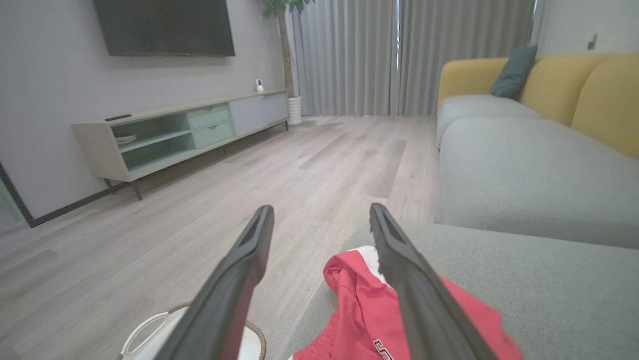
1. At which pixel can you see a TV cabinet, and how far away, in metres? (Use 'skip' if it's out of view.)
(180, 133), 1.8 metres
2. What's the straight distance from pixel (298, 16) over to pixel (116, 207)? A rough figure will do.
It's about 3.5 metres.
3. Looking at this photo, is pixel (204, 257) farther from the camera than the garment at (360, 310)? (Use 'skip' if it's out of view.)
Yes.
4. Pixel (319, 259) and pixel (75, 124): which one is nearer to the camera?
The closer one is pixel (319, 259).
